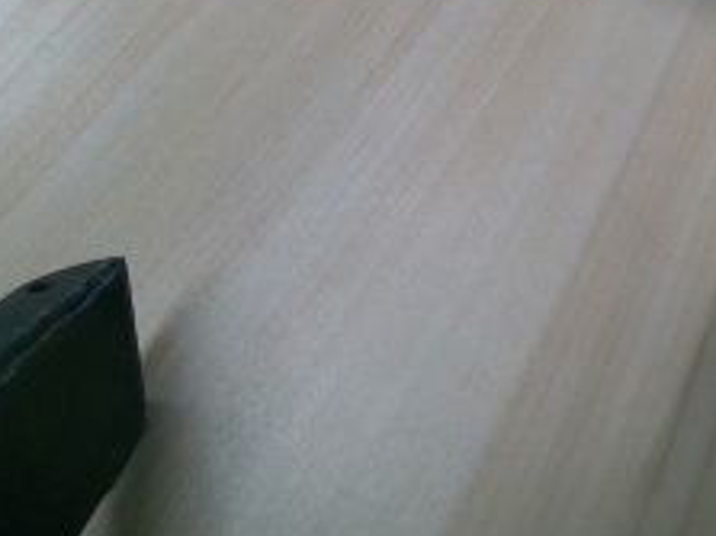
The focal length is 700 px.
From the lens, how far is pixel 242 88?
12.2 centimetres

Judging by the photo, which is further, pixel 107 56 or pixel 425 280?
pixel 107 56

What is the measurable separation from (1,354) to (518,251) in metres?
0.07

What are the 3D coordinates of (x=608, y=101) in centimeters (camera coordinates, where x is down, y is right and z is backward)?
(-2.9, 4.4, -11.7)

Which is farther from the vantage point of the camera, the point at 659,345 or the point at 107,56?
the point at 107,56

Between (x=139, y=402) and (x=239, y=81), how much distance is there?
0.190 feet

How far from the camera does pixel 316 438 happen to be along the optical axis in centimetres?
9.7

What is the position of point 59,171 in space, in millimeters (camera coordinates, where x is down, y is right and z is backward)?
(-16, -49, -117)

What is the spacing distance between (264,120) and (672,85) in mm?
72

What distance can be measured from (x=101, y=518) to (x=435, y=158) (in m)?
0.07

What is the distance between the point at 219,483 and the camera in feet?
0.31

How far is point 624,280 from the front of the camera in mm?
103

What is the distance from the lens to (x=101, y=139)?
0.12m

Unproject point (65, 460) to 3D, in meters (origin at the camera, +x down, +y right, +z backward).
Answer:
(0.019, -0.029, -0.073)

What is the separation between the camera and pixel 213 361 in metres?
0.10

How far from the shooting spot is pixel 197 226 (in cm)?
11.1

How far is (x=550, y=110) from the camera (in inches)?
4.60

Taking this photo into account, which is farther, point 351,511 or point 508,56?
point 508,56

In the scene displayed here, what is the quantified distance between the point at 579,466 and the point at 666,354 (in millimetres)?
21

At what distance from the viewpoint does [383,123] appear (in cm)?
11.7

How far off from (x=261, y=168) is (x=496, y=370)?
5.0 centimetres
